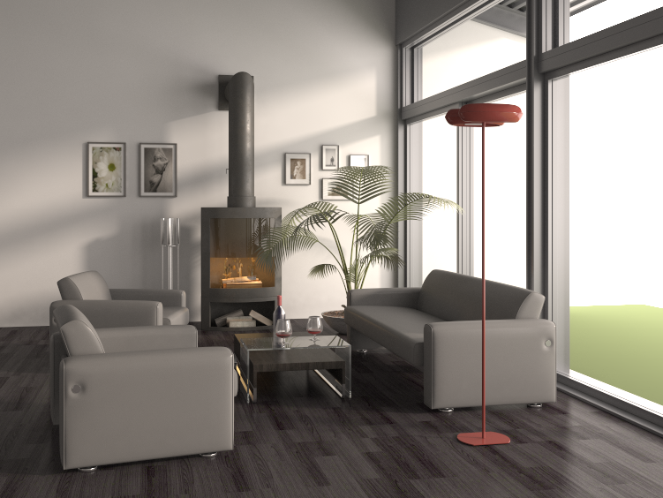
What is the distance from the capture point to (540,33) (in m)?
5.63

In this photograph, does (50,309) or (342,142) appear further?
(342,142)

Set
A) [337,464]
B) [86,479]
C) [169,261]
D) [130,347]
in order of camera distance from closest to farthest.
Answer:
[86,479] < [337,464] < [130,347] < [169,261]

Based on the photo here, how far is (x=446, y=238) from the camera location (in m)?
9.08

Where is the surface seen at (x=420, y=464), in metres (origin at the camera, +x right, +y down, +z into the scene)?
(0.43, 1.05, 3.90)

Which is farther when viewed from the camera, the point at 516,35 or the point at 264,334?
the point at 516,35

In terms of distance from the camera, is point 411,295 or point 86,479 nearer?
point 86,479

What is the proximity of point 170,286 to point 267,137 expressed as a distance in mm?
1937

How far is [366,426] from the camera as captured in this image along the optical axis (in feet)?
14.9

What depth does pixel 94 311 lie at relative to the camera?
5790 millimetres

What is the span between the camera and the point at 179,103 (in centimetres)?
831

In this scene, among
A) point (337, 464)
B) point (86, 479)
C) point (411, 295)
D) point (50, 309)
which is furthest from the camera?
point (411, 295)

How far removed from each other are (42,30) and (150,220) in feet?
7.45

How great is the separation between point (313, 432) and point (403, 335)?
105cm

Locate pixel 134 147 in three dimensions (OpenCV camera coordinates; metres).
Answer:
(-2.10, -1.08, 8.22)

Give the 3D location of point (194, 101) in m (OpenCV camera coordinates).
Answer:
(-1.48, -1.59, 8.34)

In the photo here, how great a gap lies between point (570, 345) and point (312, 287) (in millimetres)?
2880

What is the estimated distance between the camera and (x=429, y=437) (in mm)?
4338

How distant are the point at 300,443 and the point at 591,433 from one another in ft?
5.28

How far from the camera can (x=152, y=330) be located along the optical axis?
15.0 ft

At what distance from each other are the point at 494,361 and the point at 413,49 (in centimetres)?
484

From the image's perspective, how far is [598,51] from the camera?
16.1 ft

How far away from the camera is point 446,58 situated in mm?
8953
